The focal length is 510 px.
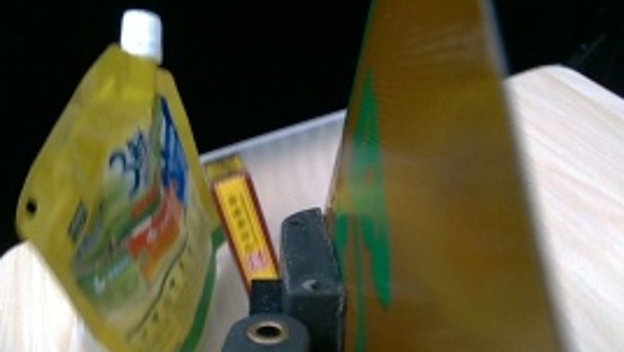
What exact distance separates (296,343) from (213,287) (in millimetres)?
306

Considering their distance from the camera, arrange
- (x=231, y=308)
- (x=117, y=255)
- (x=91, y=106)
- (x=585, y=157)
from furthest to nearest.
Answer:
(x=585, y=157) → (x=231, y=308) → (x=117, y=255) → (x=91, y=106)

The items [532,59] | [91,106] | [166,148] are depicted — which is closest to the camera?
[91,106]

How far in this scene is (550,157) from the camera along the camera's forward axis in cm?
45.2

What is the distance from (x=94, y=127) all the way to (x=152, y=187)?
0.053m

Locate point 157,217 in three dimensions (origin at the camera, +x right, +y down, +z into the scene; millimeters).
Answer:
(-84, 23, 267)

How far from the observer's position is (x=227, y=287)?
381mm

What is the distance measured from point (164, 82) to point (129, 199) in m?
0.082

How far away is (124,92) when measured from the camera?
0.776 feet

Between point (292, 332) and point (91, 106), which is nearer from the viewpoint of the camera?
point (292, 332)

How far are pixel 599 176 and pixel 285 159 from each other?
10.12 inches

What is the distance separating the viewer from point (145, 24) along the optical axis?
0.257 metres

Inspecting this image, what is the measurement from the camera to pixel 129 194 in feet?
0.806

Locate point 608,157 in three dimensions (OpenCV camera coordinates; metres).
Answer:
(0.248, -0.015, 0.444)

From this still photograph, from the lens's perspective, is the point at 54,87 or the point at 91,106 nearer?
the point at 91,106

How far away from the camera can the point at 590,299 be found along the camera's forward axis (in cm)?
34.1

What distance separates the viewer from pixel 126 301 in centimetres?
24.5

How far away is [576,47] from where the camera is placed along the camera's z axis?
1.266 metres

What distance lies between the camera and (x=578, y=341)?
0.319m

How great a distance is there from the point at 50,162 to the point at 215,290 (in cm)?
21.7

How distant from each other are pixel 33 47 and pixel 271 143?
61.5cm

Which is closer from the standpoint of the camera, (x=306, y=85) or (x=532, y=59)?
(x=306, y=85)

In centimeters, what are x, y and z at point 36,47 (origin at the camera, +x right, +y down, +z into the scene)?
(-44.2, -20.6, 79.1)
